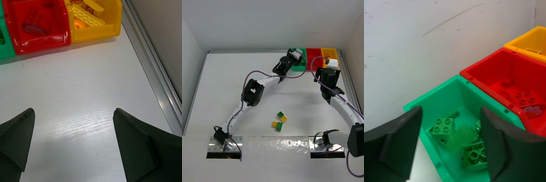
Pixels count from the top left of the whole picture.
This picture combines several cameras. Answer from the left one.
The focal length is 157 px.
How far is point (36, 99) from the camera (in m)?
0.33
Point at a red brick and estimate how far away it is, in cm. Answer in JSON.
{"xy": [36, 20], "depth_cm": 34.2}
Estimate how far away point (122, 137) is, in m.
0.12
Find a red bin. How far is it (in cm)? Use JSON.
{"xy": [36, 40], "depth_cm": 32.4}
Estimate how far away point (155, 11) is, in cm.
41.1
